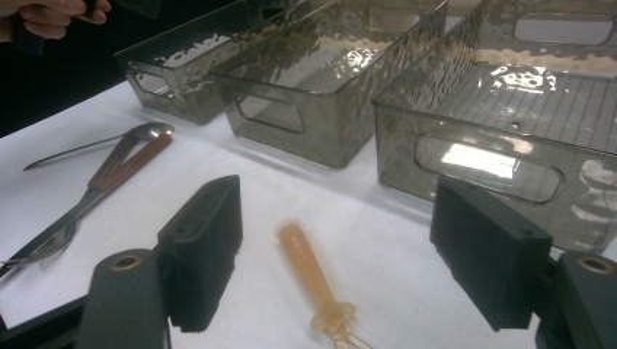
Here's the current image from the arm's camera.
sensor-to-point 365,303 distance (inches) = 7.6
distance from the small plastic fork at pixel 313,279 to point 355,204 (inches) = 3.1
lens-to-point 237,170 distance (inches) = 12.3
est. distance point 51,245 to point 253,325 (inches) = 8.2
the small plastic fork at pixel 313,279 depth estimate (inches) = 7.9
